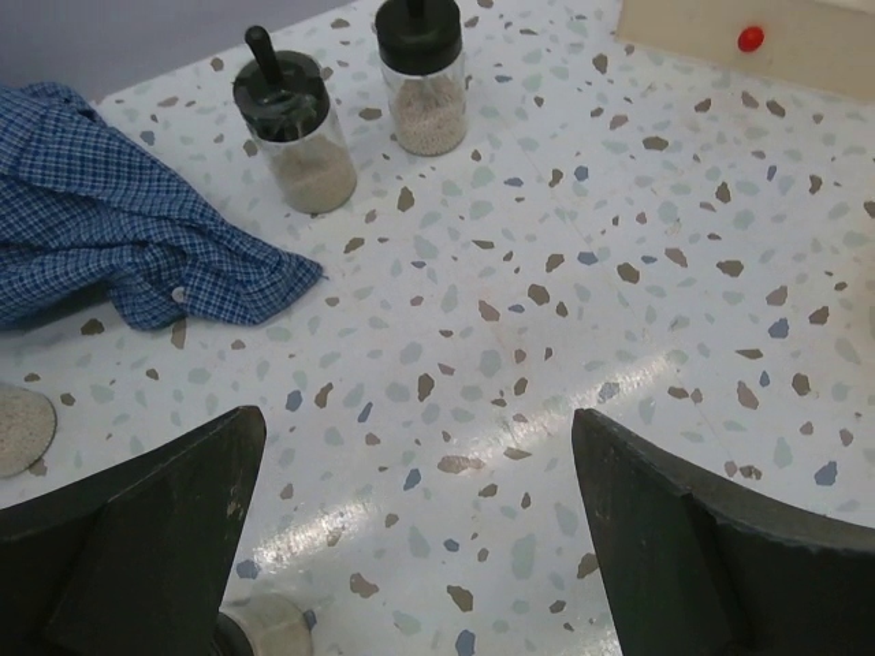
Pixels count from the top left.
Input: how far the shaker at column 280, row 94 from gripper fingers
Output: Roughly 11.4 inches.
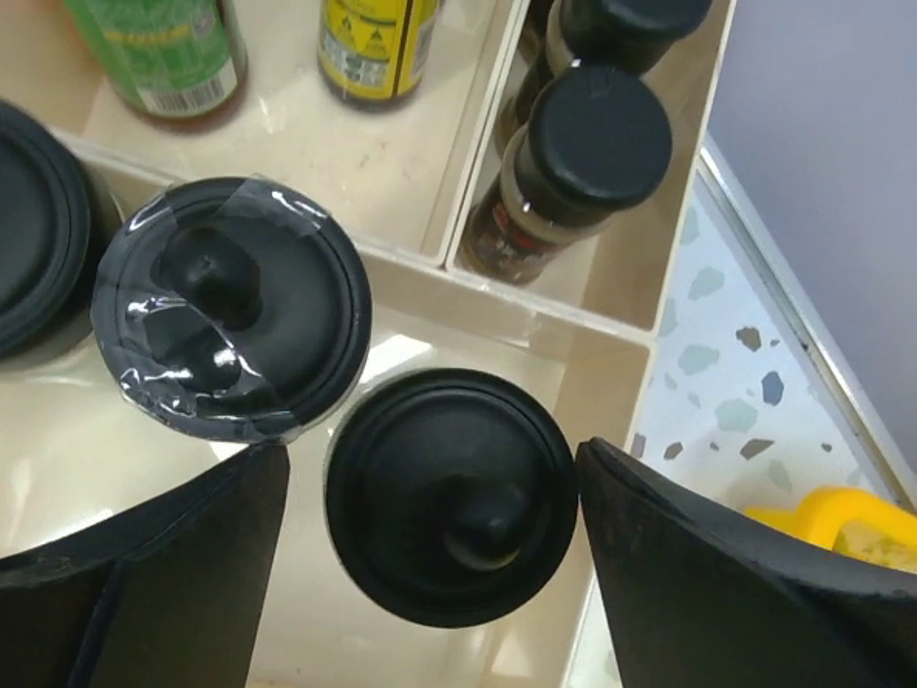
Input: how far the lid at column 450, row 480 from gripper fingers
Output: Roughly 0.7 inches.
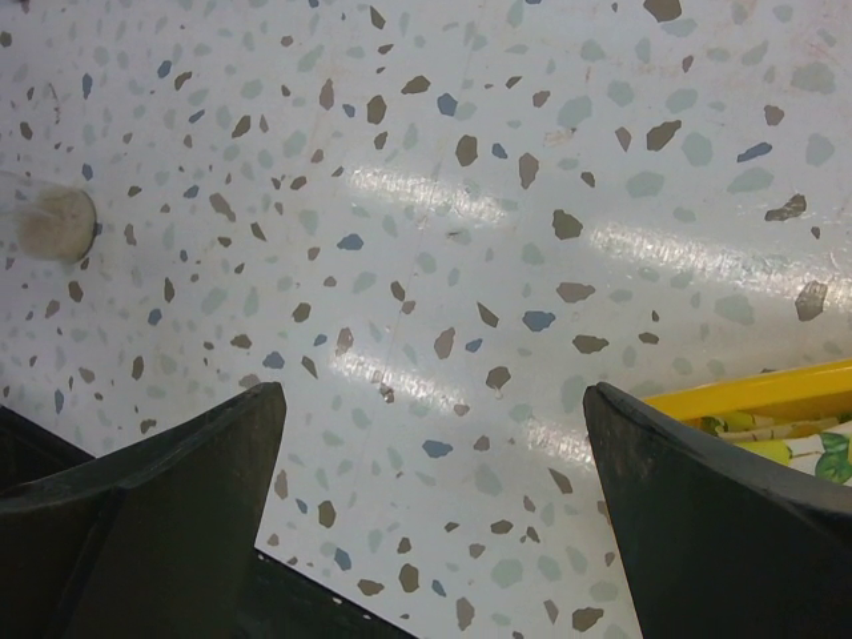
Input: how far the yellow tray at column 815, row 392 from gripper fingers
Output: Roughly 6.4 inches.
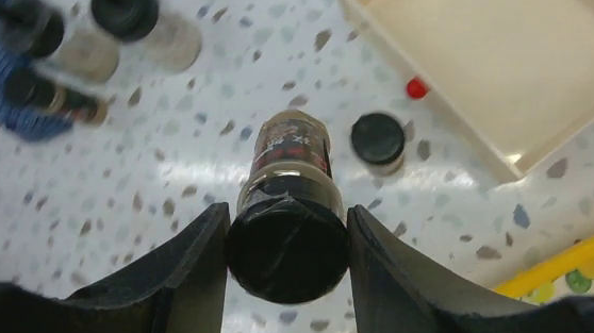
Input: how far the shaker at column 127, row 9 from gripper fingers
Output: Roughly 12.4 inches.
